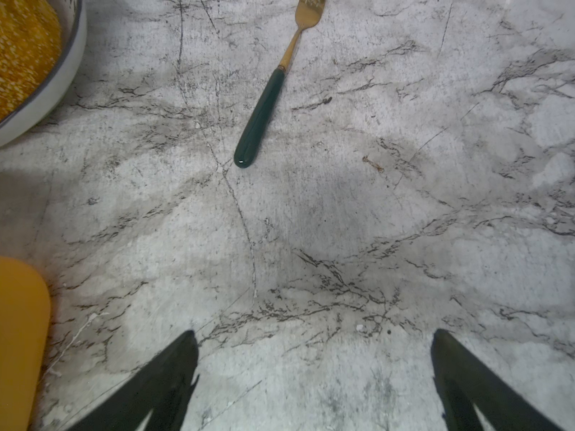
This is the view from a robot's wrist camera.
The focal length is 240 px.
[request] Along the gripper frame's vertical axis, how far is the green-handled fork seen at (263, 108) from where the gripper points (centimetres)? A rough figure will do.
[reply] The up/down offset of the green-handled fork seen at (263, 108) from the tool axis, in the gripper frame, is 7cm up.
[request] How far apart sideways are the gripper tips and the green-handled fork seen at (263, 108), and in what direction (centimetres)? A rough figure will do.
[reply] 4cm left to line up with the green-handled fork seen at (263, 108).
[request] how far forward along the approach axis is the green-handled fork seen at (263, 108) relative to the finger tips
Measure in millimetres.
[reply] Approximately 143mm.
